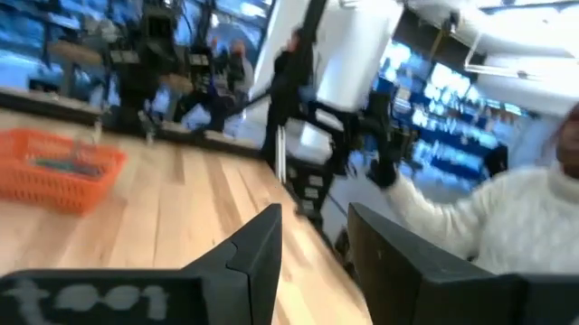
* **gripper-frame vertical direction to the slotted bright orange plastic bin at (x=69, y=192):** down
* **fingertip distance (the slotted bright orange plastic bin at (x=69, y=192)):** 38 centimetres
